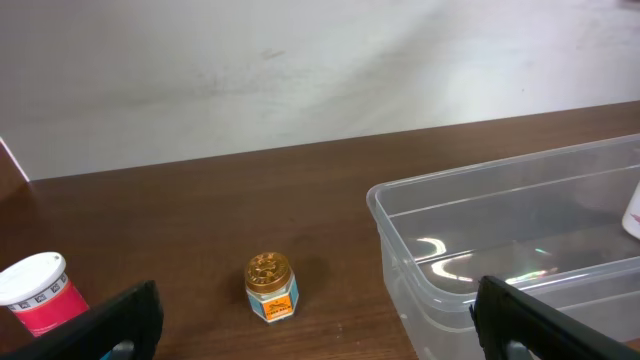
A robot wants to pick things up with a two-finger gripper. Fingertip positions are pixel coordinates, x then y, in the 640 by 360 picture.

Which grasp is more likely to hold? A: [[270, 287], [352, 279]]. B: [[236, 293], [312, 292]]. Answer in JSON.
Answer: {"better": "B", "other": "finger_hits_object"}

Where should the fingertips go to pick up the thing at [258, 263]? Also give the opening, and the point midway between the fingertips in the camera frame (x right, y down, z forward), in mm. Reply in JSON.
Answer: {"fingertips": [[237, 304], [306, 281]], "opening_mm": 64, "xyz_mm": [-43, 101, 292]}

